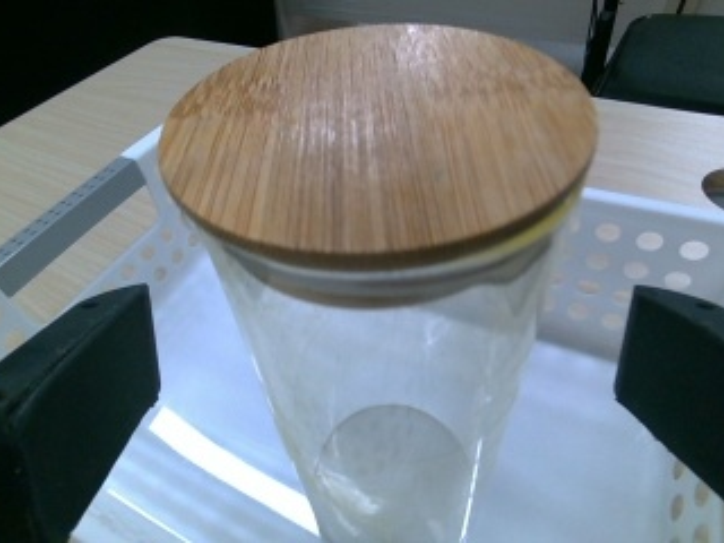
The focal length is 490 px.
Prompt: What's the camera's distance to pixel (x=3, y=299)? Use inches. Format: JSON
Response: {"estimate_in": 7.2}

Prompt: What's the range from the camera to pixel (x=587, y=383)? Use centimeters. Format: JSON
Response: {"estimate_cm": 21.1}

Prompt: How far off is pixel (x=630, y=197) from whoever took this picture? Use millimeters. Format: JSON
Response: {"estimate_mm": 179}

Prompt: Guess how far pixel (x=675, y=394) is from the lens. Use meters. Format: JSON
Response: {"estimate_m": 0.082}

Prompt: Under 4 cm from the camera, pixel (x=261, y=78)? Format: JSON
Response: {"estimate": false}

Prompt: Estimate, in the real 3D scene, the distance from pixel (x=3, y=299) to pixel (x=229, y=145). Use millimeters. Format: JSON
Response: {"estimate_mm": 166}

